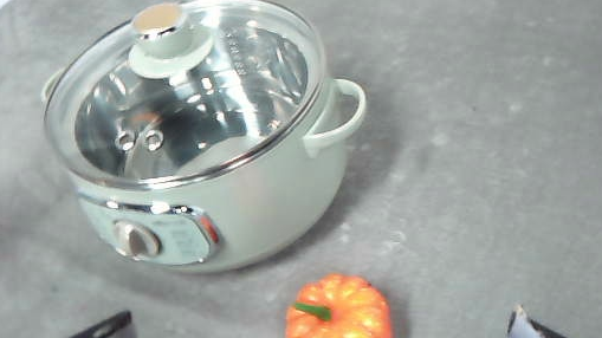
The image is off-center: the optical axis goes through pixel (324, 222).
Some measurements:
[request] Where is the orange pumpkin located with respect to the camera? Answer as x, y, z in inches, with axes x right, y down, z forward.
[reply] (0.5, 3.2, 15.0)
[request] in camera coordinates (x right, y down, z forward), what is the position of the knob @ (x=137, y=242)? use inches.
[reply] (-5.7, 0.6, 16.4)
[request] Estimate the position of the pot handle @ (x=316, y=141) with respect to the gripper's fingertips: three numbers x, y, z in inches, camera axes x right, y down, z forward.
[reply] (-0.2, -3.5, 10.8)
